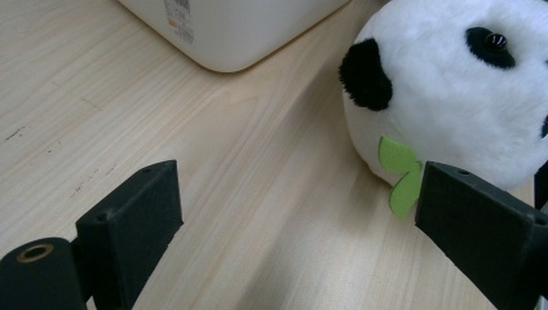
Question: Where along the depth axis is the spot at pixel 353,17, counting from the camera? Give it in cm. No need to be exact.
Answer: Approximately 31cm.

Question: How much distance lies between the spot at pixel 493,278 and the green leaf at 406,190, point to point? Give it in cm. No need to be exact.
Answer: That's roughly 9cm.

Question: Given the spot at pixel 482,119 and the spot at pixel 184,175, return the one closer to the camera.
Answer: Going with the spot at pixel 482,119.

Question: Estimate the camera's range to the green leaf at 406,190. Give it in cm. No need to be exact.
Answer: Looks like 16cm.

